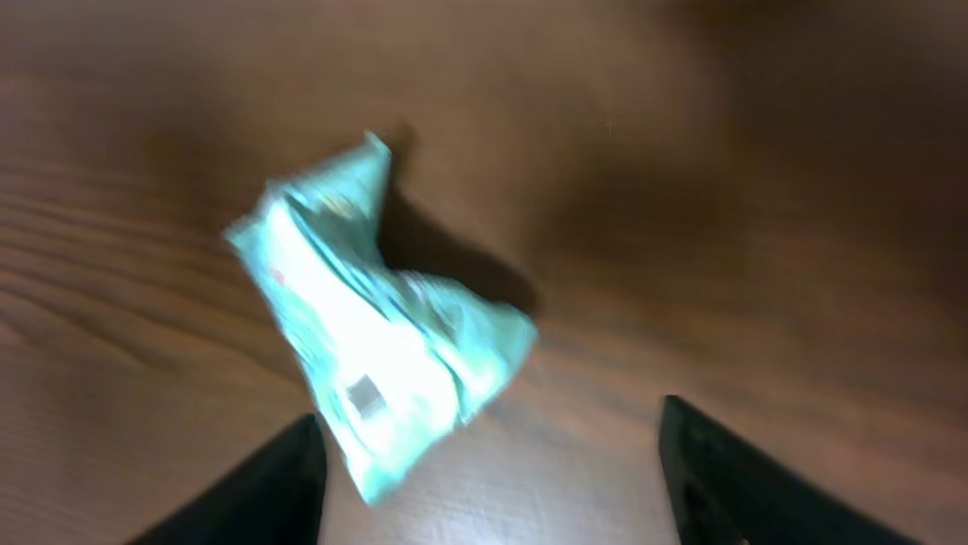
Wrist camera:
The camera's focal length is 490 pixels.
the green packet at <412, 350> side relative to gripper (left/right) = Left.
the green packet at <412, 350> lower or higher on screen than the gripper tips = Higher.
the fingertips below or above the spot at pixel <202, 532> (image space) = Above.
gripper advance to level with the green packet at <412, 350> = 6 cm.
